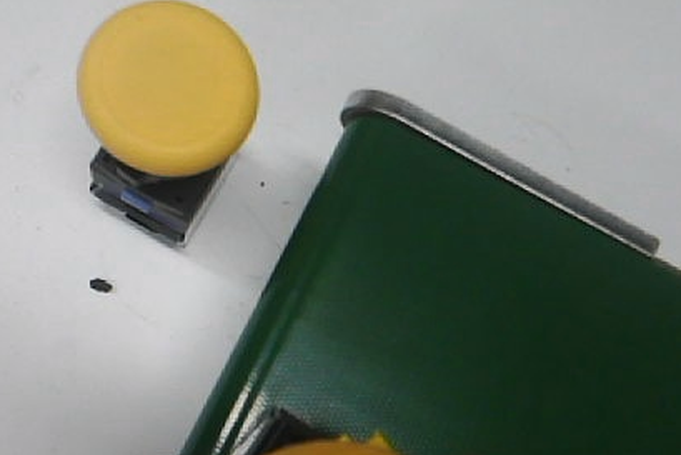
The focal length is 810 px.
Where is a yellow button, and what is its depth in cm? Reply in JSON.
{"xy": [169, 85], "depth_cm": 17.5}
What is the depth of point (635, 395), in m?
0.194
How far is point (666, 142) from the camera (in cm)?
28.3
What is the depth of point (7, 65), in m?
0.243
